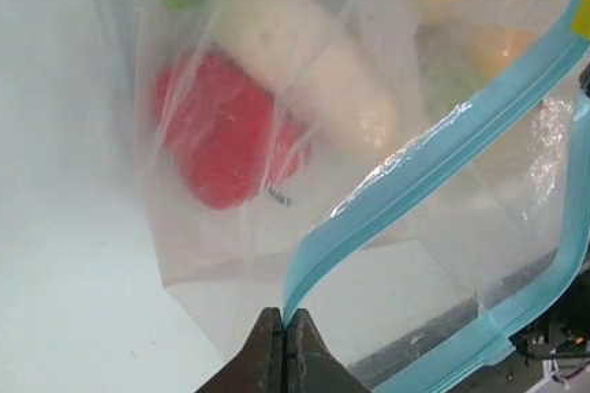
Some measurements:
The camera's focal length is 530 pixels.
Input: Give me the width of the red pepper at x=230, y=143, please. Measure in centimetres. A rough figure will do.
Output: 9 centimetres
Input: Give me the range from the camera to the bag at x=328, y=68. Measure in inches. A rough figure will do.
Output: 13 inches
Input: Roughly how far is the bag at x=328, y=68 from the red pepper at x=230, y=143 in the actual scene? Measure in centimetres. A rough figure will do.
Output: 8 centimetres
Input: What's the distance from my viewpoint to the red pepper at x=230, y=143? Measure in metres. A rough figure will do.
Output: 0.31 metres
